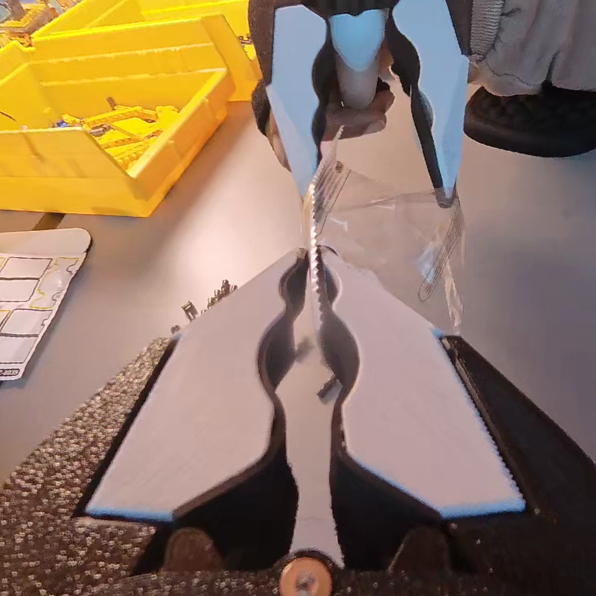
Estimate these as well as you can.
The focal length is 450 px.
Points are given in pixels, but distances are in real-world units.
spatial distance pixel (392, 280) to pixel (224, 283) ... 8.0 in
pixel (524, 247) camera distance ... 12.2 in
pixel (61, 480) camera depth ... 2.7 in
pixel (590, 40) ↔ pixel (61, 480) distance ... 16.1 in
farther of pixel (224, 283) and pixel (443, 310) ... Pixel (224, 283)
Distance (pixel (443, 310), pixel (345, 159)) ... 8.1 in
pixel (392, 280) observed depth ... 6.8 in
